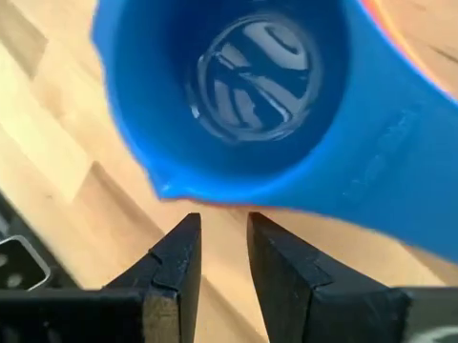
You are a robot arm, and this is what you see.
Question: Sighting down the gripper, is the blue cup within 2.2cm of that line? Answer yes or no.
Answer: no

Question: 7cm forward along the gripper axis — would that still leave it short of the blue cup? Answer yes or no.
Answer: no

